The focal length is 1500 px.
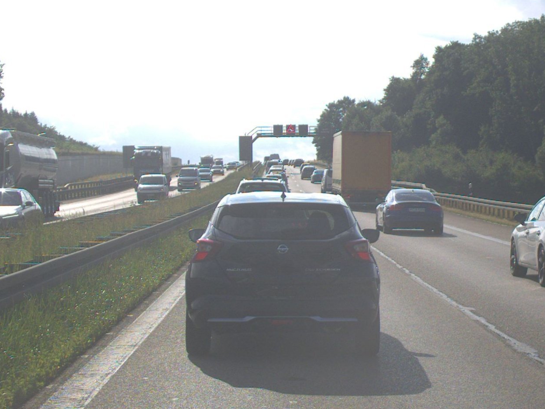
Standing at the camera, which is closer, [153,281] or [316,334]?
[316,334]

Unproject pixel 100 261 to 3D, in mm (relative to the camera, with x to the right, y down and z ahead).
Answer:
(-2192, 716, 19153)

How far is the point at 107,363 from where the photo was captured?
12.8 m

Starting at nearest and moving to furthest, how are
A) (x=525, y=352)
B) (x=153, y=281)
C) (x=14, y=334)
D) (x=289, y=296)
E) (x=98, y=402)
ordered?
(x=98, y=402), (x=14, y=334), (x=289, y=296), (x=525, y=352), (x=153, y=281)

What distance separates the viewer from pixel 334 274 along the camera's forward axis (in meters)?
12.8

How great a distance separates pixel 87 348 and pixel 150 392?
234 cm

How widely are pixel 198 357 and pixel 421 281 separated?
10791 mm

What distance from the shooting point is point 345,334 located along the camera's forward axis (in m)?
13.1

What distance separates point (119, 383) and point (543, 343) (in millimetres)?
4932

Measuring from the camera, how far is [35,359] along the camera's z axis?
1134cm

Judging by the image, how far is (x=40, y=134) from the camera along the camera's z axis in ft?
215

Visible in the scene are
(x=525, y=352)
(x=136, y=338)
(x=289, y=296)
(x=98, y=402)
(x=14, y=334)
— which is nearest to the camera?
(x=98, y=402)

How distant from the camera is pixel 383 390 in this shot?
36.9ft

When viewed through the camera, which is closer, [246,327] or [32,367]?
[32,367]

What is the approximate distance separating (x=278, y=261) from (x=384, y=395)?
220 centimetres

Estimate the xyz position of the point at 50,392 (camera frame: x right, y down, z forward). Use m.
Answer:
(-1.65, 1.39, 11.21)

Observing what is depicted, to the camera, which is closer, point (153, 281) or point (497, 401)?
point (497, 401)

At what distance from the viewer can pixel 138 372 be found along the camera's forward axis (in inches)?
482

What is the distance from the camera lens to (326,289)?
41.8ft

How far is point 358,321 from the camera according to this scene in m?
12.8

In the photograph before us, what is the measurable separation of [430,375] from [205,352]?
2.07 metres

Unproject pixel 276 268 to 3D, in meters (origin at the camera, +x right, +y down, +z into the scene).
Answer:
(0.03, 0.55, 12.86)

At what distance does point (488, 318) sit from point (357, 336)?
15.3ft
